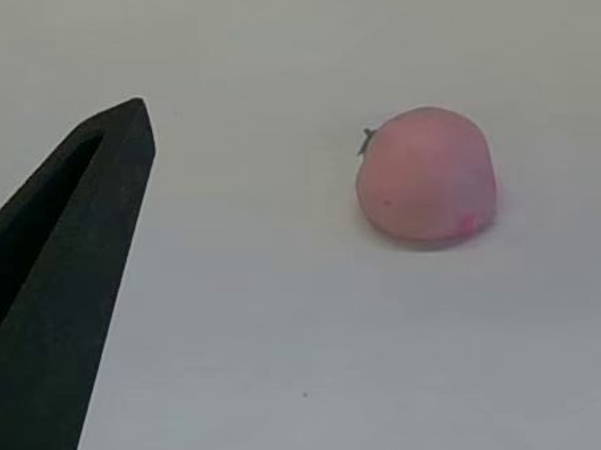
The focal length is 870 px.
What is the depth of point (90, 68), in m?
0.478
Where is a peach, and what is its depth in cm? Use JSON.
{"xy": [425, 178], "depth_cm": 33.9}
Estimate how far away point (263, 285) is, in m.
0.347
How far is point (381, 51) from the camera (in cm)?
48.6
